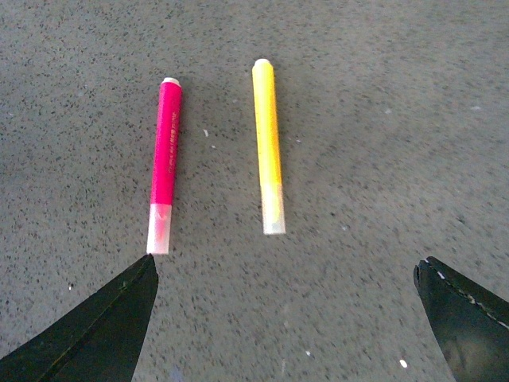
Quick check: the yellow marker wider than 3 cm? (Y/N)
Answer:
N
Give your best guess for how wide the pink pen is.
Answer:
Just about 1.5 cm.
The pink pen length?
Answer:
Around 13.0 cm, longest side.
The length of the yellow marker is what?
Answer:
close to 12.9 cm
